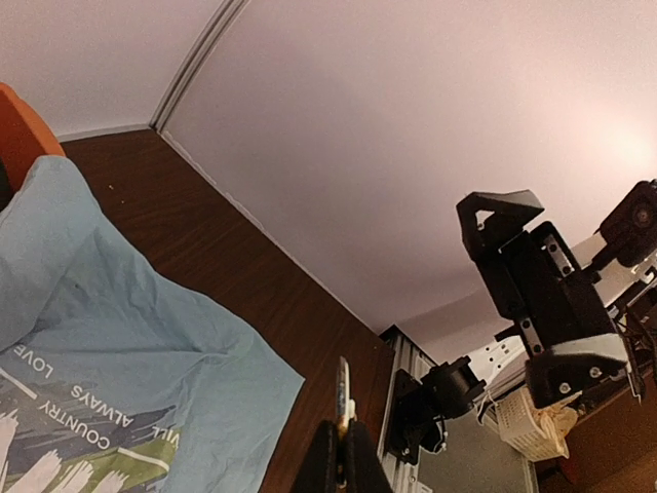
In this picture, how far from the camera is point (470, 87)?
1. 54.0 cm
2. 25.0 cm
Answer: 1
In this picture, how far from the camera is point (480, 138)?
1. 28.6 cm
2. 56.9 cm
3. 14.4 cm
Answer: 2
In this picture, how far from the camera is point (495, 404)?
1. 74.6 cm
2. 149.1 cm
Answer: 1
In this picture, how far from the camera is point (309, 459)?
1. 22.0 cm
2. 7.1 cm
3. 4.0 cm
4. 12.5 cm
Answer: 2
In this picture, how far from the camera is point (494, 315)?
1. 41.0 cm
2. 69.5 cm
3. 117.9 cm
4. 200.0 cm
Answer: 2
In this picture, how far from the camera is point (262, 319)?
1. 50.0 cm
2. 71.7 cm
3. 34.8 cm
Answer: 1
